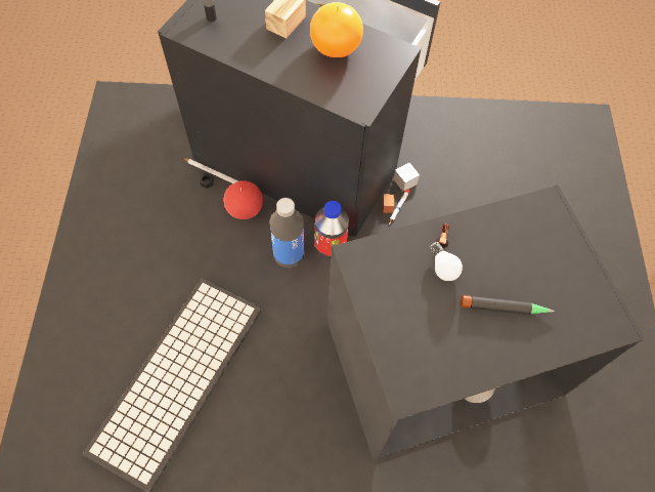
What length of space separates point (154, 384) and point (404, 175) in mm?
621

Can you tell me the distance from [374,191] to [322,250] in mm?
150

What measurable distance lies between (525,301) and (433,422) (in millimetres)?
323

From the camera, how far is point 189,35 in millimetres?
1020

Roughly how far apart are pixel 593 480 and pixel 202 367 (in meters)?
0.688

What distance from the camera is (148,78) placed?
2.594 m

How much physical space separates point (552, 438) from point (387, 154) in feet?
1.889

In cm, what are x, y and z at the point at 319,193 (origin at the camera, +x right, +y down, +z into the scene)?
(-1.4, -9.8, 117.3)

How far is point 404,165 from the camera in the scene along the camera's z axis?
1.289m

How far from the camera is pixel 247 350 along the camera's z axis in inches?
44.80

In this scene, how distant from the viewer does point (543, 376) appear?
1119 millimetres

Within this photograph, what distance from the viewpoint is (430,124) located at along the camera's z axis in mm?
1384

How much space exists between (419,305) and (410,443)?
0.322 m

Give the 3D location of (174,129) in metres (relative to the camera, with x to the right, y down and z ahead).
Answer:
(-0.328, -0.249, 1.361)

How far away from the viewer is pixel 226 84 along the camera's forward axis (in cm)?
103.8

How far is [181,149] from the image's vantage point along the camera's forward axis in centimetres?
133.8

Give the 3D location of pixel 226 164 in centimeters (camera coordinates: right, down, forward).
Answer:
(-20.1, -16.3, 126.9)

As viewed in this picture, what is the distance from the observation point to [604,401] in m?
1.107
